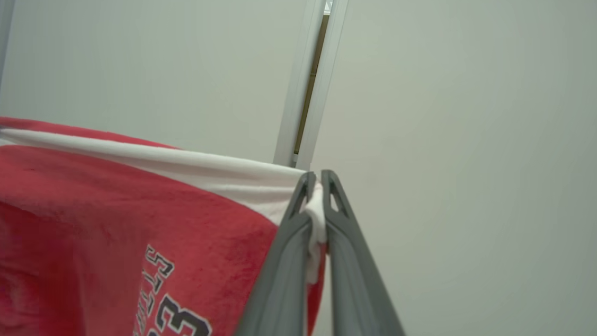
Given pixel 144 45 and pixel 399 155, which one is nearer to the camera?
pixel 399 155

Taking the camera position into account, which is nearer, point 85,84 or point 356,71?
point 356,71

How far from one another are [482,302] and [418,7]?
0.56m

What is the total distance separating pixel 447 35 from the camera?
451mm

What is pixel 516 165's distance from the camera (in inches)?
17.11

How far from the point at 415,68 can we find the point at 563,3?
0.28m

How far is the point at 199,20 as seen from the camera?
580mm

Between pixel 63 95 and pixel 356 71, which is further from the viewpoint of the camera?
pixel 63 95

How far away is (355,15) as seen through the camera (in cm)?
49.0

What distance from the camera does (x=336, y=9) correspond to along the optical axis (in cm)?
49.3

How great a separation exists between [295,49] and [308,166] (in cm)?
23.9

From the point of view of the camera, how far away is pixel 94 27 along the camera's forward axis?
65.5 cm

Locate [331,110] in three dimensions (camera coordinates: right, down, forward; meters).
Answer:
(0.066, -0.113, 0.509)

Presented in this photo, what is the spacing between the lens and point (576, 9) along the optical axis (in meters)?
0.40

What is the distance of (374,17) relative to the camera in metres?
0.48

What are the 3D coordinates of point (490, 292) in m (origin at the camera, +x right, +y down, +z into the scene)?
(0.345, 0.225, 0.452)

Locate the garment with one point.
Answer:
(104, 206)

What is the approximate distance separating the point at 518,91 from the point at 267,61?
474mm
